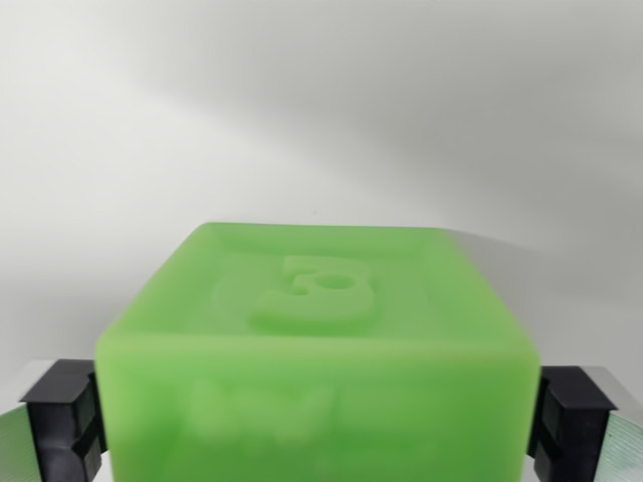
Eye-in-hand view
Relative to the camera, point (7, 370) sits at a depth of 12.3 centimetres.
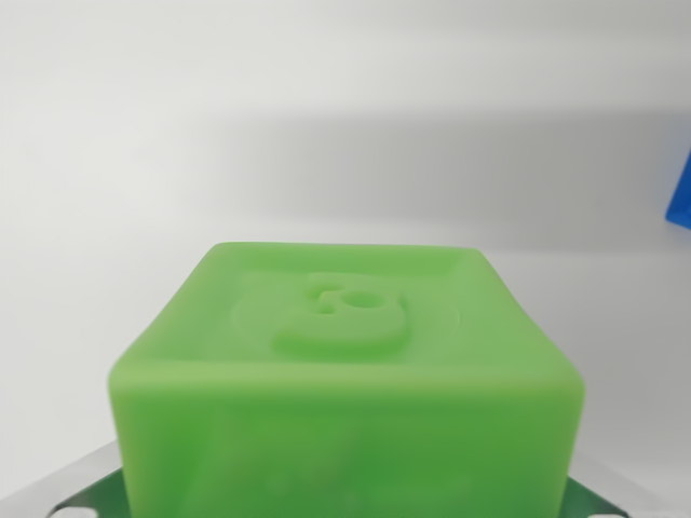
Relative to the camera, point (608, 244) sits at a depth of 25.3 centimetres.
